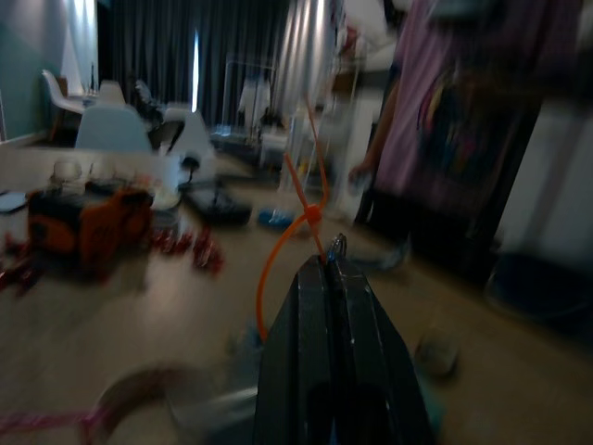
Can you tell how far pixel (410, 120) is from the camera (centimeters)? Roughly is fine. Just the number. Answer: 101
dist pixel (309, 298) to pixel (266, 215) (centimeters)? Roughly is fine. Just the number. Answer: 60
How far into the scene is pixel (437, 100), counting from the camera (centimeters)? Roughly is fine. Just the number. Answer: 94
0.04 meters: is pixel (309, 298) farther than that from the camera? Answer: yes
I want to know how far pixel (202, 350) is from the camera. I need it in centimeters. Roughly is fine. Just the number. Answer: 33
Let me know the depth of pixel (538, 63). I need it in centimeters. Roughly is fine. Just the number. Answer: 86
